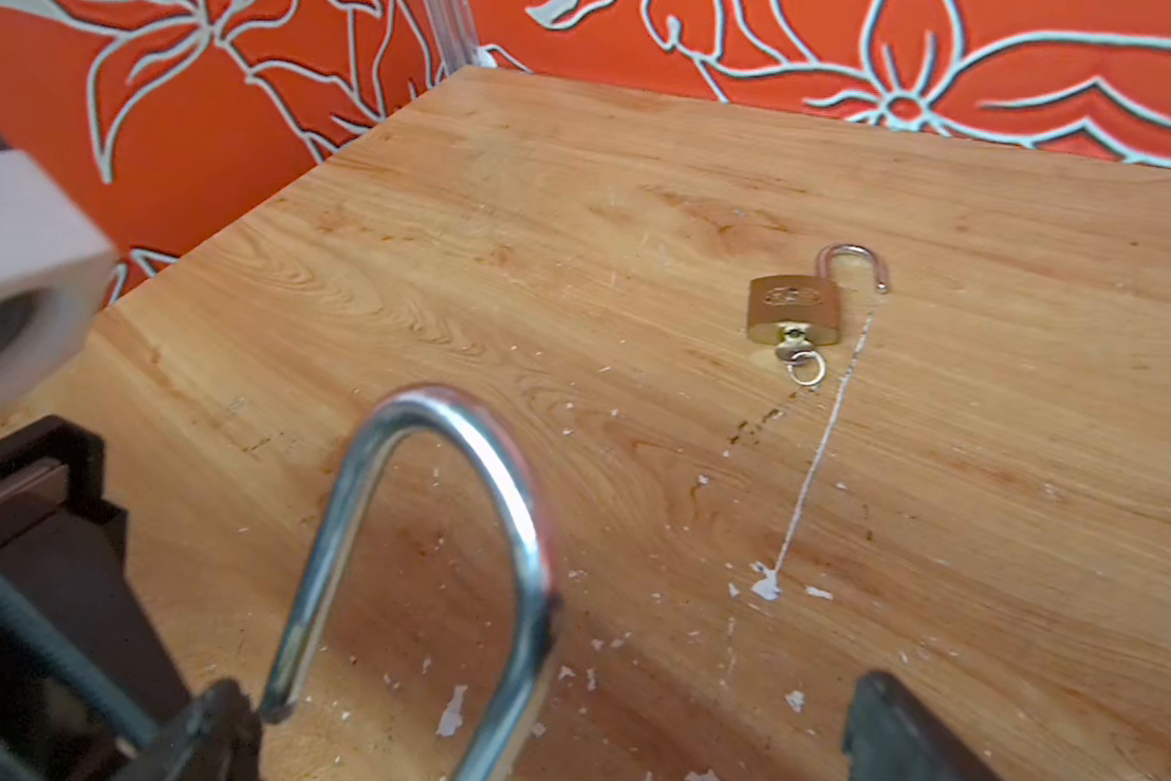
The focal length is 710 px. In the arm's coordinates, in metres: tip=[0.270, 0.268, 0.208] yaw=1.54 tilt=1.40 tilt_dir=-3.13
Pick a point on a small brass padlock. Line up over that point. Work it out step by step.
Small brass padlock: at (791, 305)
Going straight down, the gripper lands: below the image
Gap right in the image ≈ 0.101 m
Gap up in the image ≈ 0.273 m
Image right, in the arm's axes = (cos(yaw), sin(yaw)) = (cos(1.54), sin(1.54)) = (0.031, 1.000)
Image up, in the arm's axes = (-sin(yaw), cos(yaw)) = (-1.000, 0.031)
Move = gap right · image right + gap up · image up = 0.101 · (0.031, 1.000) + 0.273 · (-1.000, 0.031) = (-0.270, 0.109) m
New position = tip + move = (0.270, 0.268) + (-0.270, 0.109) = (0.000, 0.377) m
Length of the move = √((-0.270)² + 0.109²) = 0.291 m
Lined up already (within 0.02 m)? 0.291 ≥ 0.02, so no
